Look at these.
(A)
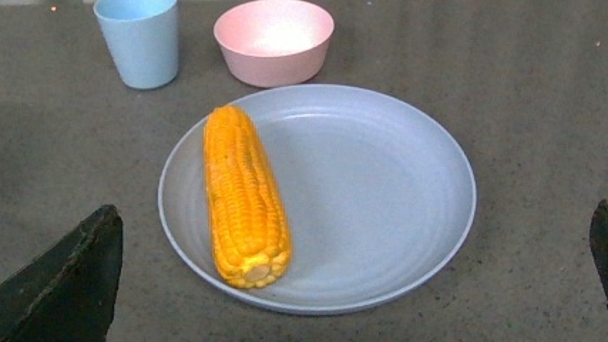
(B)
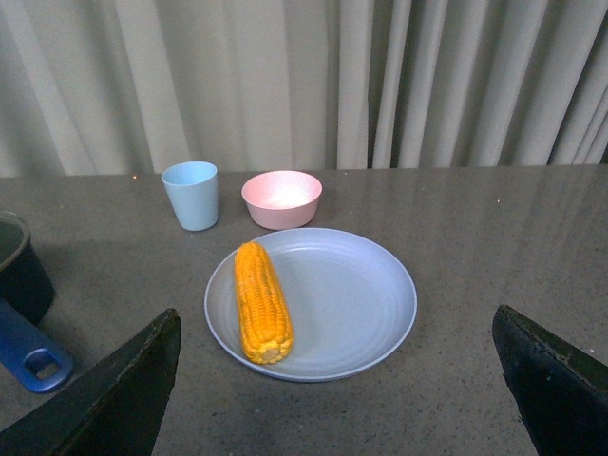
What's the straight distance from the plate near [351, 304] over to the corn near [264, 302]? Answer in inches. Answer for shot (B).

About 4 inches

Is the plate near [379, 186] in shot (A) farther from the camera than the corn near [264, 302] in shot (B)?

Yes

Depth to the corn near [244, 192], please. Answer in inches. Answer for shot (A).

About 14 inches

